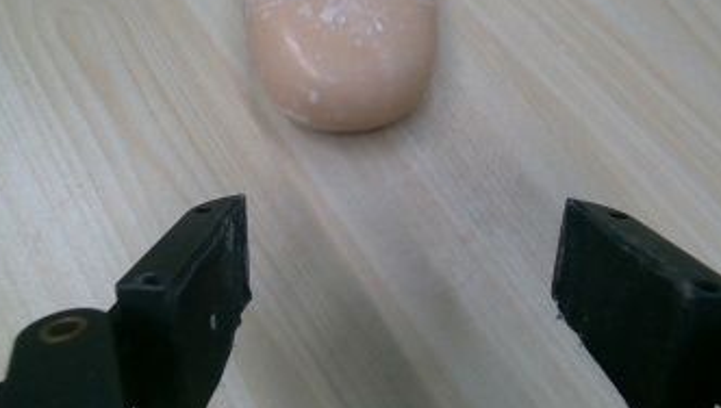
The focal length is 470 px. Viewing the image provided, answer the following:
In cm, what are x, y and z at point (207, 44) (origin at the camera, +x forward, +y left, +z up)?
(15.3, 5.0, 5.2)

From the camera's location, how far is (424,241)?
0.464 ft

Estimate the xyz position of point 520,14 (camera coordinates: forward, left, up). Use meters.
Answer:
(0.163, -0.056, 0.066)

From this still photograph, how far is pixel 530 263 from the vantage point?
0.142m

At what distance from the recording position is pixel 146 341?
0.216ft

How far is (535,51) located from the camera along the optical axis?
16.0 centimetres

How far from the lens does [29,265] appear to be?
0.132m

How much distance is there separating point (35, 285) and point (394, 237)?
0.102m

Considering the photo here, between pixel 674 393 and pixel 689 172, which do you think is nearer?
pixel 674 393

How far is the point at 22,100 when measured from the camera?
0.470ft

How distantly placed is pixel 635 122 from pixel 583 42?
33 millimetres

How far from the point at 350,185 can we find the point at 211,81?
5.6 cm

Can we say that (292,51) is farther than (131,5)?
No

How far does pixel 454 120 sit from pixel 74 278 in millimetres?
122

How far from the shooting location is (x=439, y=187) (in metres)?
0.146

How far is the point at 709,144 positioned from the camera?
0.507 feet

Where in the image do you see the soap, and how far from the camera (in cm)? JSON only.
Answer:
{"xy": [342, 22], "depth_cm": 12.7}

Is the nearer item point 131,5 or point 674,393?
point 674,393
